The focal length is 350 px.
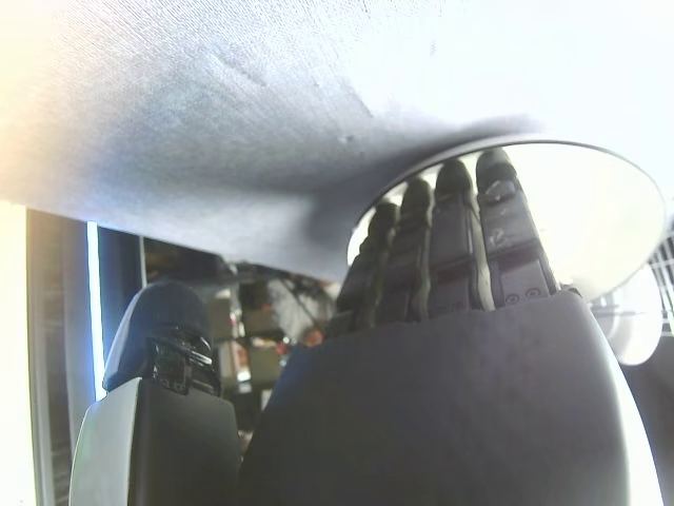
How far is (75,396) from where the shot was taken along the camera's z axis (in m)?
0.380
